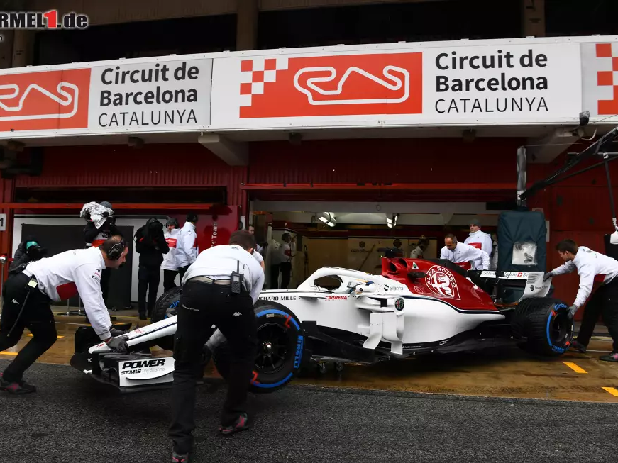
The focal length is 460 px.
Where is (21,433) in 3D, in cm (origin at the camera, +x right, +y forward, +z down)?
(-184, 294, 129)

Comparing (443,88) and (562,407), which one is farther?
(443,88)

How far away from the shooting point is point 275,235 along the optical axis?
40.6ft

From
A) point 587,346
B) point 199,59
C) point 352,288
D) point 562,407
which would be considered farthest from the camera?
point 199,59

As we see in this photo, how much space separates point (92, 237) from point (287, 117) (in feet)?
11.9

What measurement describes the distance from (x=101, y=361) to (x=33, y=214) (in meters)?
8.71

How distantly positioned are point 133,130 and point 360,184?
4.29 m

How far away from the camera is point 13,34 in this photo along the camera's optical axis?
38.7ft

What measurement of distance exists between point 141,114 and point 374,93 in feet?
13.6

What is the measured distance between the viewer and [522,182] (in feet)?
23.6

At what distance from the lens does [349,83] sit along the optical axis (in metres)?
7.66

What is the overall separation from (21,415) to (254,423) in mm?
1644

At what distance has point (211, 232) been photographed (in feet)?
31.8

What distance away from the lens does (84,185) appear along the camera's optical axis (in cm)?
1036

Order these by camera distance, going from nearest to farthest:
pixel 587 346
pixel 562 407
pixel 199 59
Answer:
pixel 562 407
pixel 587 346
pixel 199 59

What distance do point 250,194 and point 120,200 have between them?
2.90 meters

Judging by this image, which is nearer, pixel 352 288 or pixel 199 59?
pixel 352 288

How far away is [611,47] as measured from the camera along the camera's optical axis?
7193 mm

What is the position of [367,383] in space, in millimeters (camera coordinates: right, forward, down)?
(560, 4453, 1462)

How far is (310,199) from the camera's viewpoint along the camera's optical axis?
32.7 ft

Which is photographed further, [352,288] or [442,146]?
[442,146]

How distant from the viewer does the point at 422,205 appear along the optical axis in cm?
955

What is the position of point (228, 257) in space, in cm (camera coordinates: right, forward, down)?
(-53, 303, 17)
